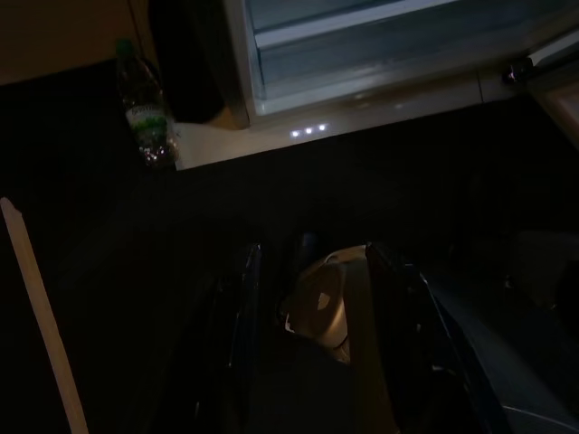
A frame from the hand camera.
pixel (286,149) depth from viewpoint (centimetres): 65.3
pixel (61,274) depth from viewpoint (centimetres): 62.0
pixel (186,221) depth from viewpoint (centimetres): 64.0
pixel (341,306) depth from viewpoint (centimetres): 30.3
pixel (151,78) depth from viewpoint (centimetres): 59.3
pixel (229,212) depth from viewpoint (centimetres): 65.0
